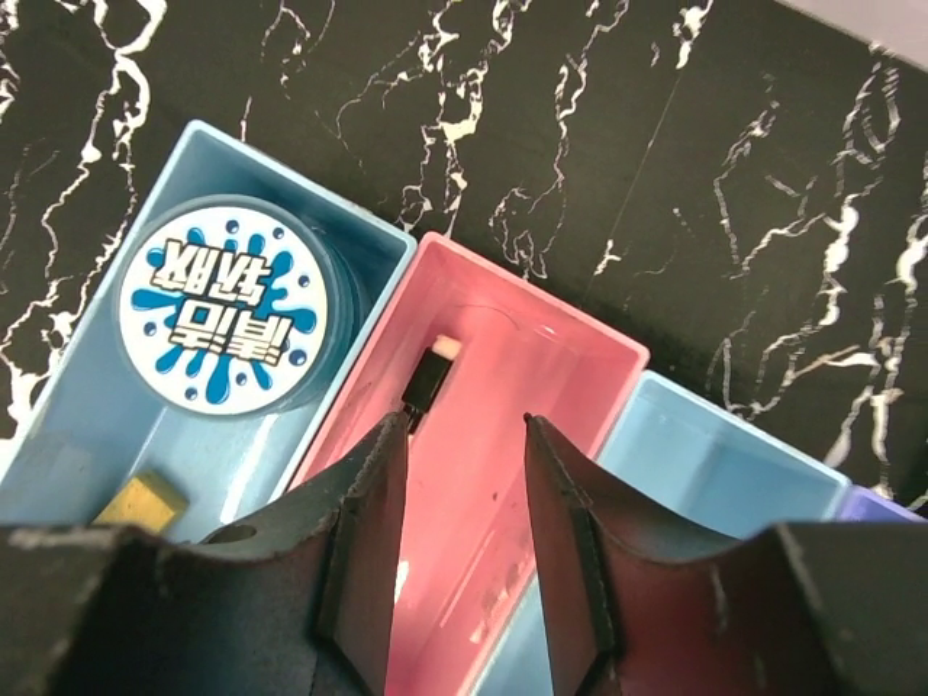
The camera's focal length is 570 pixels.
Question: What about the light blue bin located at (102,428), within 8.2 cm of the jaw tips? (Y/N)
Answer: N.

